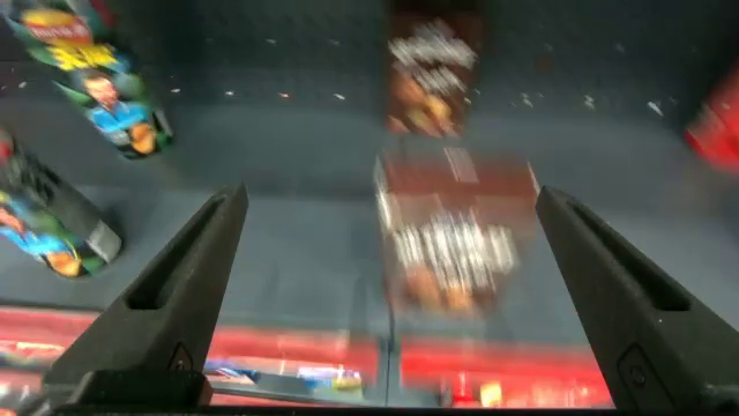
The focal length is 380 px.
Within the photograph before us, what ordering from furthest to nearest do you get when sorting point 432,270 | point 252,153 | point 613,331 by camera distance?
1. point 252,153
2. point 432,270
3. point 613,331

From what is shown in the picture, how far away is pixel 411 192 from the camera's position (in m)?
0.226

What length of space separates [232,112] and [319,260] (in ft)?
0.840

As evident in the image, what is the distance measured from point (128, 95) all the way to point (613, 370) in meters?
0.467

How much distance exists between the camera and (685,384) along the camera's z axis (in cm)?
6.5

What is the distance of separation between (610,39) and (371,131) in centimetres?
28.8

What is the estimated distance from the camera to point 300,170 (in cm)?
43.6

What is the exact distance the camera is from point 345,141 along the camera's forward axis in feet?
1.520

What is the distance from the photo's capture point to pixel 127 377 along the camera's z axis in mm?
61

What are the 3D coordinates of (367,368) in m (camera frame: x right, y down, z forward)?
(0.000, 0.138, 0.327)

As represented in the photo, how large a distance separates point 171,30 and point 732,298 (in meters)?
0.621

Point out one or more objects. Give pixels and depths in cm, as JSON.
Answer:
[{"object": "brown cookie box", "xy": [455, 236], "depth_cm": 25.2}]

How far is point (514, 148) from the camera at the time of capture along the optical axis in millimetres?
452

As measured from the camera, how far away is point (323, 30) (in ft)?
1.378

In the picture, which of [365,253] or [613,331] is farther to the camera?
[365,253]

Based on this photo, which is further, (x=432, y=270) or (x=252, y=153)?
(x=252, y=153)

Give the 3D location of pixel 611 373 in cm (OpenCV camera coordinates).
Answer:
(5.6, 3.8, 8.6)

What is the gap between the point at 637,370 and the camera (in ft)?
0.254
